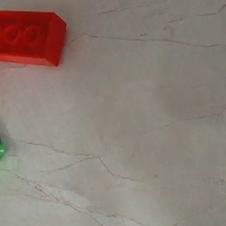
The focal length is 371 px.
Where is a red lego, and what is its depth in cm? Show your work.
Pixel: (19, 36)
Edges: (16, 61), (20, 11)
Size in the image = √((20 - 16)² + (61 - 11)²) = 50 px
Physical size ≈ 3.4 cm
Depth = focal length × physical size / size in the image = 371 × 3.4 / 50 = 25.2 cm
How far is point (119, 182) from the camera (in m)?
0.236
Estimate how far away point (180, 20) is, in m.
0.235
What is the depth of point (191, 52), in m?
0.230
